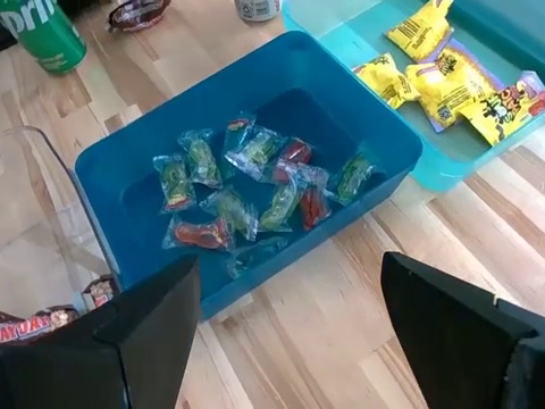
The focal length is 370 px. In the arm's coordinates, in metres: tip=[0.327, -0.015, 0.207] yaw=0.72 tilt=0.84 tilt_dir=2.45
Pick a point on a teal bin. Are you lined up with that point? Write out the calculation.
Teal bin: pixel (520, 34)
Going straight down, the gripper lands at: (321, 346)
Error right in the picture ≈ 0.220 m
Error up in the picture ≈ 0.289 m
Picture right, in the arm's axes = (cos(yaw), sin(yaw)) = (cos(0.72), sin(0.72)) = (0.752, 0.659)
Picture up, in the arm's axes = (-sin(yaw), cos(yaw)) = (-0.659, 0.752)
Move = error right × picture right + error up × picture up = 0.220 × (0.752, 0.659) + 0.289 × (-0.659, 0.752) = (-0.025, 0.362) m
New position = tip + move = (0.327, -0.015) + (-0.025, 0.362) = (0.302, 0.347) m
Length of the move = √((-0.025)² + 0.362²) = 0.363 m
Lined up (within 0.02 m)? 0.363 ≥ 0.02, so no
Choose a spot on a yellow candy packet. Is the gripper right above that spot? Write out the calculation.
Yellow candy packet: pixel (379, 73)
Going straight down, the gripper lands at: (321, 346)
Error right in the picture ≈ 0.079 m
Error up in the picture ≈ 0.265 m
Picture right, in the arm's axes = (cos(yaw), sin(yaw)) = (cos(0.72), sin(0.72)) = (0.752, 0.659)
Picture up, in the arm's axes = (-sin(yaw), cos(yaw)) = (-0.659, 0.752)
Move = error right × picture right + error up × picture up = 0.079 × (0.752, 0.659) + 0.265 × (-0.659, 0.752) = (-0.115, 0.251) m
New position = tip + move = (0.327, -0.015) + (-0.115, 0.251) = (0.212, 0.236) m
Length of the move = √((-0.115)² + 0.251²) = 0.276 m
Lined up (within 0.02 m)? 0.276 ≥ 0.02, so no
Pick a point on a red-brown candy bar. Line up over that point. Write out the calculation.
Red-brown candy bar: pixel (2, 328)
Going straight down, the gripper lands at: (321, 346)
Error right in the picture ≈ -0.268 m
Error up in the picture ≈ 0.013 m
Picture right, in the arm's axes = (cos(yaw), sin(yaw)) = (cos(0.72), sin(0.72)) = (0.752, 0.659)
Picture up, in the arm's axes = (-sin(yaw), cos(yaw)) = (-0.659, 0.752)
Move = error right × picture right + error up × picture up = -0.268 × (0.752, 0.659) + 0.013 × (-0.659, 0.752) = (-0.210, -0.167) m
New position = tip + move = (0.327, -0.015) + (-0.210, -0.167) = (0.117, -0.182) m
Length of the move = √((-0.210)² + (-0.167)²) = 0.268 m
Lined up to begin with (within 0.02 m)? 0.268 ≥ 0.02, so no
